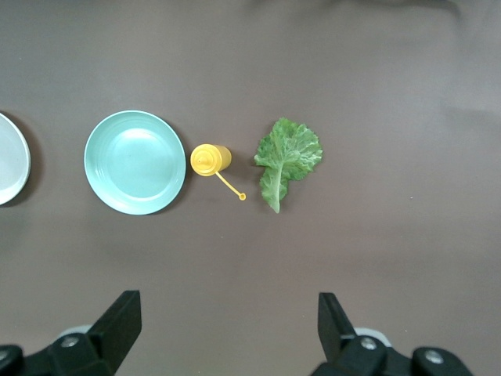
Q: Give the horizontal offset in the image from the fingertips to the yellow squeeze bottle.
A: 4.9 centimeters to the left
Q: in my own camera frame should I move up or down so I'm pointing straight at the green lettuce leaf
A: up
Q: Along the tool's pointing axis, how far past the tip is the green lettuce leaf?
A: 41.2 centimeters
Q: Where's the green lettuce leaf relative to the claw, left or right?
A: right
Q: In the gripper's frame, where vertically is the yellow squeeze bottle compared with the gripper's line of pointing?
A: 6.9 centimeters up
